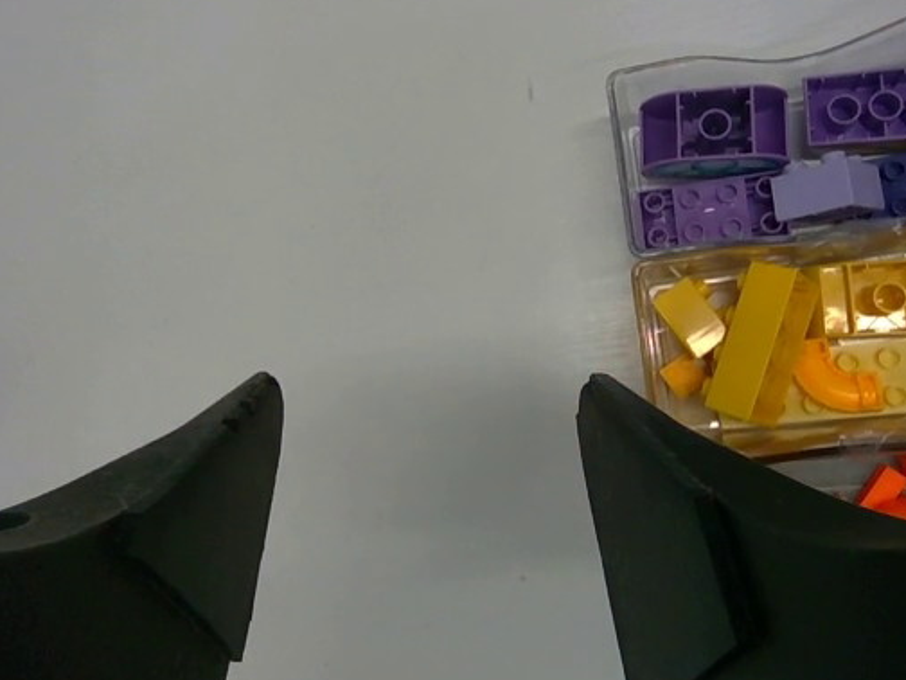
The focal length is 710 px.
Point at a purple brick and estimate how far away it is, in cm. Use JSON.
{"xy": [838, 186], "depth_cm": 27.7}
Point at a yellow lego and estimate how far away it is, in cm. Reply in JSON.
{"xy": [746, 391], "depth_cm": 27.8}
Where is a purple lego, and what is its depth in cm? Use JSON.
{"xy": [700, 132], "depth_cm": 30.8}
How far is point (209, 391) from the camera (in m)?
0.41
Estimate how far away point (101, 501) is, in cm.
8.2
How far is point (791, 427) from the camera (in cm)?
30.1
